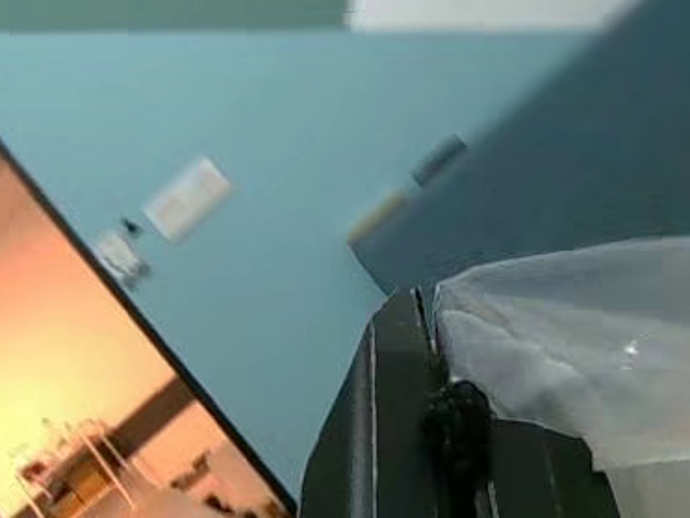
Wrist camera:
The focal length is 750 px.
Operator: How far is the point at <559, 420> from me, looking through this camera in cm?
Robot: about 8.4 centimeters
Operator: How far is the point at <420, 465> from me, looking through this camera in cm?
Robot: about 7.5 centimeters
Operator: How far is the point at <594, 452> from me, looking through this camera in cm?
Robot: about 8.2 centimeters
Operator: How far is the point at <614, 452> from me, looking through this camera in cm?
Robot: about 8.2 centimeters
